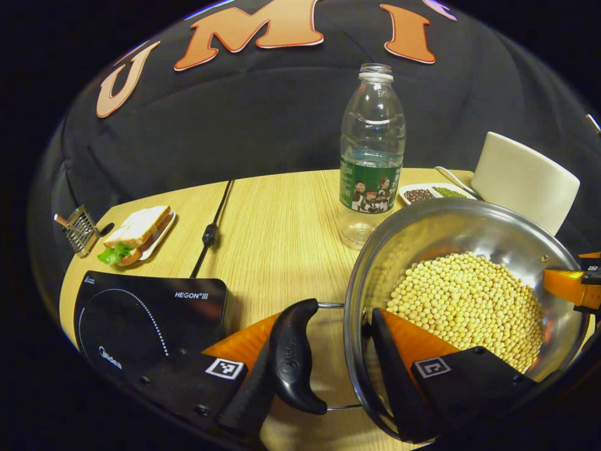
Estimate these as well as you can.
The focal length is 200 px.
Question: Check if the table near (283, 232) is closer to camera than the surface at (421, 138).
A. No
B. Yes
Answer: B

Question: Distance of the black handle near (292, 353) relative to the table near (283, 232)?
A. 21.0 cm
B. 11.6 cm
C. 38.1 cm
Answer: A

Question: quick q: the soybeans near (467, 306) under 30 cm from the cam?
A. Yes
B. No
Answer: A

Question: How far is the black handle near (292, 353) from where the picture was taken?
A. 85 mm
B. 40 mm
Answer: A

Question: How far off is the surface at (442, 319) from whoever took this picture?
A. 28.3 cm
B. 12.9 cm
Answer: B

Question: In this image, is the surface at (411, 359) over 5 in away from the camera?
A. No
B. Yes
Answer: A

